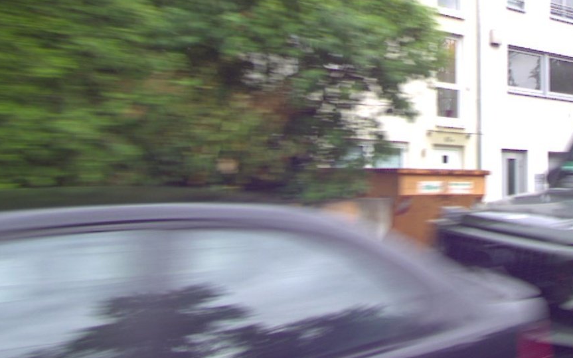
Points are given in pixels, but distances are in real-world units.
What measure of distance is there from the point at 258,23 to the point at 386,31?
53.4 inches

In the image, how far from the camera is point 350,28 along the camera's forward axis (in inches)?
264

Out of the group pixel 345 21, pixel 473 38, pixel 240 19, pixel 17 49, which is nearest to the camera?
pixel 17 49

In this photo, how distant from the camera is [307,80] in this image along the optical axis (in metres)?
7.33

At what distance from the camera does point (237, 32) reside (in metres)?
7.78

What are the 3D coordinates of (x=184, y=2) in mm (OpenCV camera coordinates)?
(-1125, -1958, 7860)

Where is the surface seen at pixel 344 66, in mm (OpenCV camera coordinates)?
(637, -1165, 7086)

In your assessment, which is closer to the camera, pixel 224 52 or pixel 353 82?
pixel 353 82

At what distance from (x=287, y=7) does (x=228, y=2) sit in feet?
2.19

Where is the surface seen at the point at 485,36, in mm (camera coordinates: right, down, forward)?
(5322, -3686, 16985)

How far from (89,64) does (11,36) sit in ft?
2.04

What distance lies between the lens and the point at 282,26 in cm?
689

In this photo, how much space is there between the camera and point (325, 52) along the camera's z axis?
21.8 ft

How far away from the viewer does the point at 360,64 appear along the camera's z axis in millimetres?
7277

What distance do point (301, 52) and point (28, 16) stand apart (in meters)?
2.50

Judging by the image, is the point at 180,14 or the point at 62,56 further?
the point at 180,14

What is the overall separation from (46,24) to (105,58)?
501mm

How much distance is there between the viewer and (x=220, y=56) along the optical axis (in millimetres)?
7803

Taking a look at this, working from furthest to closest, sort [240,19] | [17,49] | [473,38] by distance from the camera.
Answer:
[473,38] → [240,19] → [17,49]

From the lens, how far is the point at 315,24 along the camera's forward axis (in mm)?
6739

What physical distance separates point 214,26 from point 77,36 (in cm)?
174

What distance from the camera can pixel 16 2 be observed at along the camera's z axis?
5.71m

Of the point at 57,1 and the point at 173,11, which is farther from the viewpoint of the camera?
the point at 173,11
